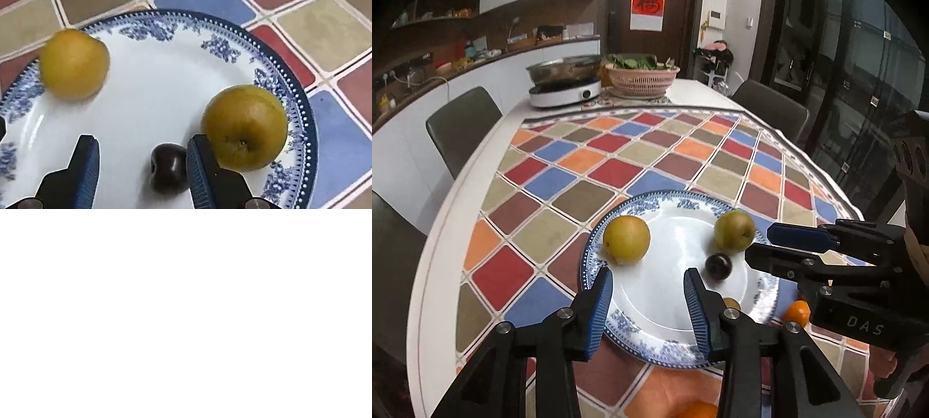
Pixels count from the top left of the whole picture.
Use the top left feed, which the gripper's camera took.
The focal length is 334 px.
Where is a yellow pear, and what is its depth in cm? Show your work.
Location: (74, 64)
Endpoints: (41, 50), (104, 82)
Span in the image = sqrt((104 - 41)^2 + (82 - 50)^2) = 71 px
Real span: about 4.7 cm
Depth = focal length * real span / span in the image = 334 * 4.7 / 71 = 22.1 cm
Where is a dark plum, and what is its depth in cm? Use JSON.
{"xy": [168, 168], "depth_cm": 16.9}
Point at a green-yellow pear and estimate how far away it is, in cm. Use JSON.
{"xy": [244, 119], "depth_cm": 15.8}
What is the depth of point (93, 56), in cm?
21.3
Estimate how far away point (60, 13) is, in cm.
30.8
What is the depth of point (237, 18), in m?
0.264
